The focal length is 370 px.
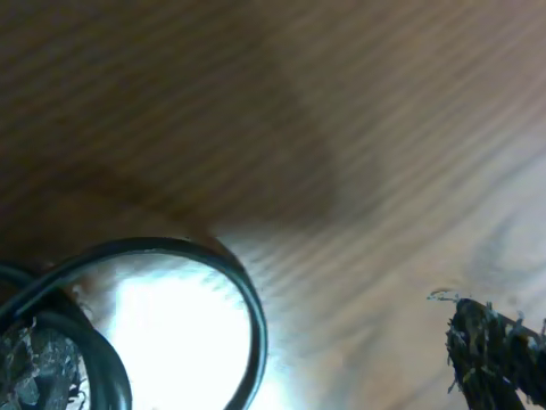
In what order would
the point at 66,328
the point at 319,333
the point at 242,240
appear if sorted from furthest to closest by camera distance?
the point at 319,333 → the point at 242,240 → the point at 66,328

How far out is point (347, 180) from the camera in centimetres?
12.3

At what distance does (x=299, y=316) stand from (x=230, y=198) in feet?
0.163

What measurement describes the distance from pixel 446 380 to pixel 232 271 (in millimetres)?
121

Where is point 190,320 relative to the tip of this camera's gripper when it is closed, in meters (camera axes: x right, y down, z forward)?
(-0.021, 0.001, 0.017)

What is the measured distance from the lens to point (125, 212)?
0.318 ft

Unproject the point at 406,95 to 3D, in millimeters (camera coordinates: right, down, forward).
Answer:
(44, -36, 124)

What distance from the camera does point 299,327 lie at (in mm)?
129

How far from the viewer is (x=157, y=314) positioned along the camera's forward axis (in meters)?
0.107

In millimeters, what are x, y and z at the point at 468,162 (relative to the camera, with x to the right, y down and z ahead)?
(74, -16, 142)

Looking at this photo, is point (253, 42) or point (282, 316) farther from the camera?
point (282, 316)

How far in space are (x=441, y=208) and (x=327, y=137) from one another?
0.193 ft

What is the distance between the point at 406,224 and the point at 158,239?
8.8cm

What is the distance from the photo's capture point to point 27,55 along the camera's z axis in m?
0.081

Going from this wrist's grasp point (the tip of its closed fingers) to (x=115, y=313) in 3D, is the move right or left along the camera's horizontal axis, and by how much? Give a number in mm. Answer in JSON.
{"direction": "left", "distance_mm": 40}

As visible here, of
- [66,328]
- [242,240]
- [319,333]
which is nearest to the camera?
[66,328]

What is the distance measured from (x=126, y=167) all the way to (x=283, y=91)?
0.049m

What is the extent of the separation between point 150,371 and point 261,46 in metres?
0.101

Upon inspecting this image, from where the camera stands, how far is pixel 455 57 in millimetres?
128

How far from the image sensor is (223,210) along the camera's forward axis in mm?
108

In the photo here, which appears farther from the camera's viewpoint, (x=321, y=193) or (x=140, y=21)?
(x=321, y=193)

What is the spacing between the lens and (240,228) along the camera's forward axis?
0.111 meters

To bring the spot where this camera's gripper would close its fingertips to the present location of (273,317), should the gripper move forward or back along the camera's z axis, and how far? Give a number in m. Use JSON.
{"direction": "forward", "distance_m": 0.029}

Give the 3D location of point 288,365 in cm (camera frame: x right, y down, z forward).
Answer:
(0.5, 5.6, 13.1)

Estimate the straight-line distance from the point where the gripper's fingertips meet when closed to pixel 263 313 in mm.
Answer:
27

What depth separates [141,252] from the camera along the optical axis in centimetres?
10.0

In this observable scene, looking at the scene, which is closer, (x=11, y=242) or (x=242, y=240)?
(x=11, y=242)
